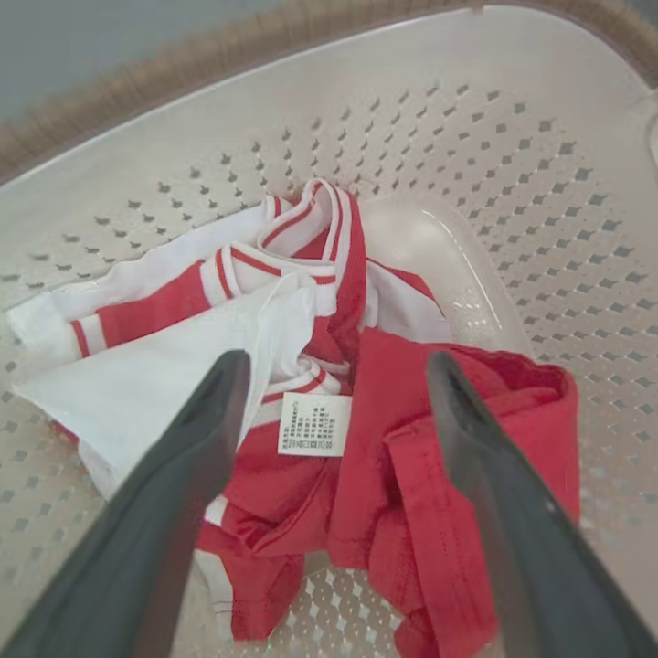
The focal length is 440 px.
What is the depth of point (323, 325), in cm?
21.6
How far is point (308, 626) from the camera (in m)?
0.22
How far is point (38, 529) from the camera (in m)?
0.20
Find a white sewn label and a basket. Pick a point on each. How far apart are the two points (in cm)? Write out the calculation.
White sewn label: at (314, 421), depth ~ 19.9 cm
Basket: at (481, 111), depth ~ 18.9 cm
Difference in the image plane ~ 15.4 cm
Depth difference = 19.9 - 18.9 = 1.0 cm
Distance = sqrt(difference in the image plane**2 + depth difference**2) = sqrt(15.4**2 + 1.0**2) = 15.4 cm
